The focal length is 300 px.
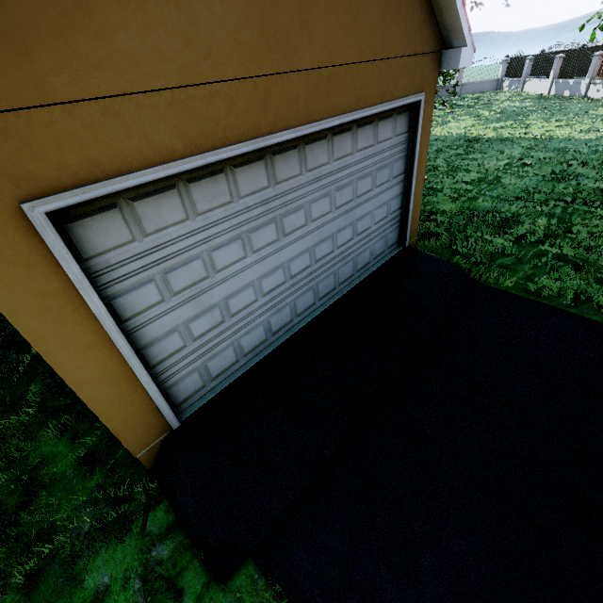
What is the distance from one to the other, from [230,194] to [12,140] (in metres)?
1.57

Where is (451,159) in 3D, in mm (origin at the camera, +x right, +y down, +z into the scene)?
(5938, -5603, 11914)

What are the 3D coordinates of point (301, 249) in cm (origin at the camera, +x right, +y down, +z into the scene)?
(-1, -70, 401)

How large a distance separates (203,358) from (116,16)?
2.91 metres

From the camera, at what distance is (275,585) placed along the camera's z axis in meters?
2.56

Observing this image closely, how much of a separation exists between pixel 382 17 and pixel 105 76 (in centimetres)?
318

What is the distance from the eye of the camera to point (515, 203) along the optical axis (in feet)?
27.5

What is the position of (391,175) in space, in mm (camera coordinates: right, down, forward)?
(1479, -2068, 4957)

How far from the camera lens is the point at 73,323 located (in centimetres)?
230

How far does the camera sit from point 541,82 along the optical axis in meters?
22.4

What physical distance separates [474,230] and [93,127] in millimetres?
7320

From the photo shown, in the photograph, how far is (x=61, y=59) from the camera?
176 centimetres

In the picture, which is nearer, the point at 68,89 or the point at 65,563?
the point at 68,89

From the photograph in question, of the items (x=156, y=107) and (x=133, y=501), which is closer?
(x=156, y=107)

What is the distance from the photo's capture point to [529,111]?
1809 cm

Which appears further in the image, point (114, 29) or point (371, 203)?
point (371, 203)

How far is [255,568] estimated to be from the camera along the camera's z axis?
267 cm

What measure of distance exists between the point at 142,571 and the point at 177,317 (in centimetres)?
232

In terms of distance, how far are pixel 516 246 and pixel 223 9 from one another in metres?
6.70

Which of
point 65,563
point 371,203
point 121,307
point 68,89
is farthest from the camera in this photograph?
point 371,203

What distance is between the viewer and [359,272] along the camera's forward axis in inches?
211

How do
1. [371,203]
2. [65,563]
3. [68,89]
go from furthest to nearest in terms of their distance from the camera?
[371,203]
[65,563]
[68,89]

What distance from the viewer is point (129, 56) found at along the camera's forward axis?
1.97 meters
